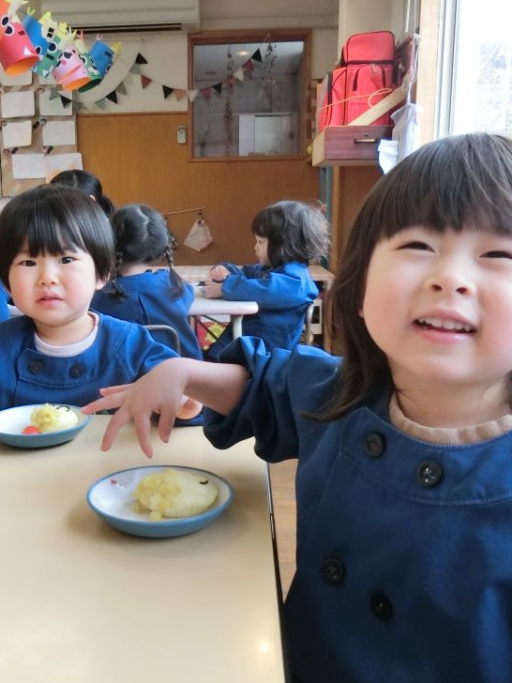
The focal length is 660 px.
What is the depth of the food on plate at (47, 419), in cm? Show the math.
Opposite edges: (24, 428), (79, 420)
Physical size ≈ 8.7 cm
Apparent size = √((79 - 24)² + (428 - 420)²) = 56 px
Depth = focal length × physical size / apparent size = 660 × 8.7 / 56 = 102.5 cm
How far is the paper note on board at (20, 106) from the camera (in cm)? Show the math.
Opposite edges: (0, 104), (35, 104)
Physical size ≈ 27.3 cm
Apparent size = 35 - 0 = 35 px
Depth = focal length × physical size / apparent size = 660 × 27.3 / 35 = 514.8 cm
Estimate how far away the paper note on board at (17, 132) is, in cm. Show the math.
Opposite edges: (1, 134), (32, 134)
Physical size ≈ 24.2 cm
Apparent size = 32 - 1 = 31 px
Depth = focal length × physical size / apparent size = 660 × 24.2 / 31 = 515.2 cm
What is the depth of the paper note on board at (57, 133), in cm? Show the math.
Opposite edges: (41, 132), (76, 132)
Physical size ≈ 26.9 cm
Apparent size = 76 - 41 = 35 px
Depth = focal length × physical size / apparent size = 660 × 26.9 / 35 = 507.3 cm
